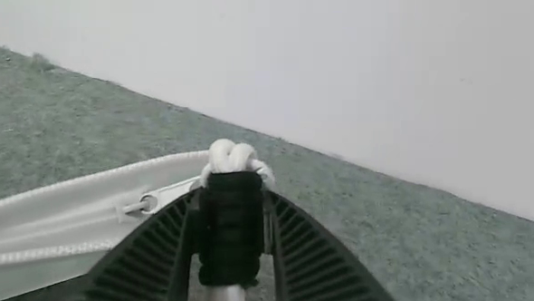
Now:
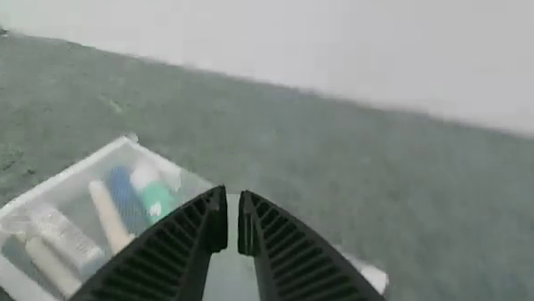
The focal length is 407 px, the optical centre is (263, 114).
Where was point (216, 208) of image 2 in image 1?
on the gripper
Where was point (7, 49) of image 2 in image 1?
[53, 85]
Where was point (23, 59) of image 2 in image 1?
[67, 98]
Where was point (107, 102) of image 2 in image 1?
[142, 151]
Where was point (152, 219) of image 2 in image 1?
hidden
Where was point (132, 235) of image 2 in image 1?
out of view
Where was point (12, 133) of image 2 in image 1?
[52, 180]
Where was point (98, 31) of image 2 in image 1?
[139, 74]
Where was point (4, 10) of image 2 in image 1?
[53, 46]
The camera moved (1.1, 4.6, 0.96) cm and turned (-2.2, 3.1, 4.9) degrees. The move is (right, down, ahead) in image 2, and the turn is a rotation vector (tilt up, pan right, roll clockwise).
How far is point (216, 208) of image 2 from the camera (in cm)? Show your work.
Match in image 1: it moves with the camera, so can't triangulate
Depth by eye ≈ 12.4 cm
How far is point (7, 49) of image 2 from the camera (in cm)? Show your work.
Match in image 1: (53, 85)
Lens distortion: small
Without the rotation = (53, 85) rotated by (2.2, -3.1, -4.9) degrees = (21, 88)
Disparity in y = 88 − 49 = 39 px
Pixels from centre = 88 − 114 = -26 px
Depth = (focal length × move down − pixels from centre × move ahead) / disparity = (407 × 4.6 − (-26) × 0.96) / 39 = (1872.2 − (-24.96)) / 39 = 1897.16 / 39 = 48.6 cm
